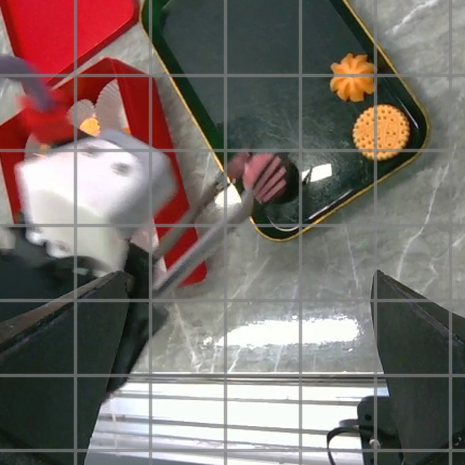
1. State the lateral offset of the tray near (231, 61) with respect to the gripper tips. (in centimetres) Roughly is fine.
left: 3 cm
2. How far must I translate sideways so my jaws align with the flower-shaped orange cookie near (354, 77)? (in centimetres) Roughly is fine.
right: 9 cm
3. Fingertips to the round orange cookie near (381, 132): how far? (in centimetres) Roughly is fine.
around 27 cm
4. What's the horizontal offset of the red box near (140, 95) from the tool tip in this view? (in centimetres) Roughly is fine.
left: 13 cm
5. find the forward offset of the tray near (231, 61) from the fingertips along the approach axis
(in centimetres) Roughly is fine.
around 34 cm
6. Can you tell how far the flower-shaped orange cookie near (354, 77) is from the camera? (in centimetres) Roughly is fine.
around 38 cm
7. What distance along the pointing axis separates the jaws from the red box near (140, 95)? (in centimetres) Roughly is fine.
around 32 cm
